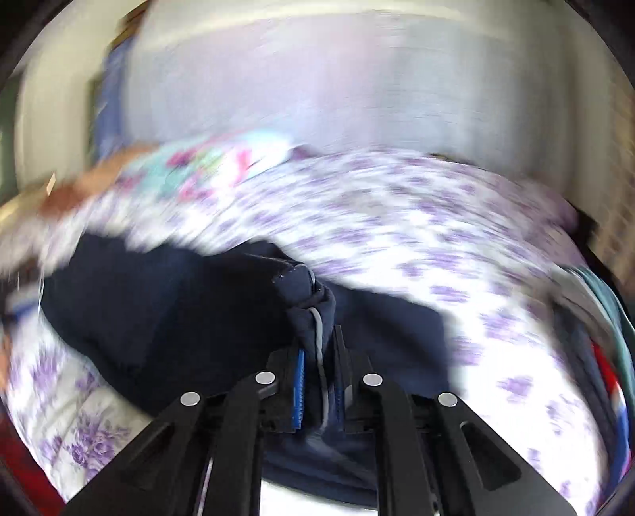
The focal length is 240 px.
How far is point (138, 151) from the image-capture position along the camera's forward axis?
2.302 ft

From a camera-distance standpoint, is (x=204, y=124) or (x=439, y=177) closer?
(x=439, y=177)

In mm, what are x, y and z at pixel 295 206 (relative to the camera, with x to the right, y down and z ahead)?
(-50, -136, 508)

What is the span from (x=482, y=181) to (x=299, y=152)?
61.4 cm

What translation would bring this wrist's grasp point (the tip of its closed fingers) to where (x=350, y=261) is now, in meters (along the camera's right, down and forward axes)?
(0.042, -0.048, 0.205)

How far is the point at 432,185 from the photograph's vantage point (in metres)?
0.58

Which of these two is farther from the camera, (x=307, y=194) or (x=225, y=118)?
(x=225, y=118)

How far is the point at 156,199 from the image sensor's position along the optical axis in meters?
0.50

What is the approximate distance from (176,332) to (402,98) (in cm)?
77.6

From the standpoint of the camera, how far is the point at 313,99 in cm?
66.6

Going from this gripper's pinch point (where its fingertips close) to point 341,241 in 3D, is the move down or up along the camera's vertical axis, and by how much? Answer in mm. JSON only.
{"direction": "up", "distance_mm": 81}

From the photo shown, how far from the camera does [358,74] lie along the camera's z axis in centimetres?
57.5

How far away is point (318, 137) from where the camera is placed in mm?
745

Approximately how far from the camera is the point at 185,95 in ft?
2.27

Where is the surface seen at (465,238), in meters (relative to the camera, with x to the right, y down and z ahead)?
(0.306, -0.066, 0.443)

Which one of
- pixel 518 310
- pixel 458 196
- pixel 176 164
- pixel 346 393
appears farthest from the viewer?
pixel 458 196

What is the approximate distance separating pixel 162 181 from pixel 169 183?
35 mm

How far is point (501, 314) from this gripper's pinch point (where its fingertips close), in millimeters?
277

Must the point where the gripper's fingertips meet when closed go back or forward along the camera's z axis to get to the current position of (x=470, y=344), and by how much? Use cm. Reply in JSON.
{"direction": "forward", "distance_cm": 9.0}

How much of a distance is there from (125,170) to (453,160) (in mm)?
1026

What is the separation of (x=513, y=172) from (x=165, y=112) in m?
1.36

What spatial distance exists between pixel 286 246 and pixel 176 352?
24.1cm

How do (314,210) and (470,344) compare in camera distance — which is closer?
(470,344)

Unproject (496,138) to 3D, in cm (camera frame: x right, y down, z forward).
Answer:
(54.3, -40.3, 51.9)

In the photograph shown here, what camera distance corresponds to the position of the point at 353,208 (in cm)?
51.8

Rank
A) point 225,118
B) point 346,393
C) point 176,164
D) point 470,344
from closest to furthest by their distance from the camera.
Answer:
1. point 346,393
2. point 470,344
3. point 176,164
4. point 225,118

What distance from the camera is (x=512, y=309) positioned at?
0.27m
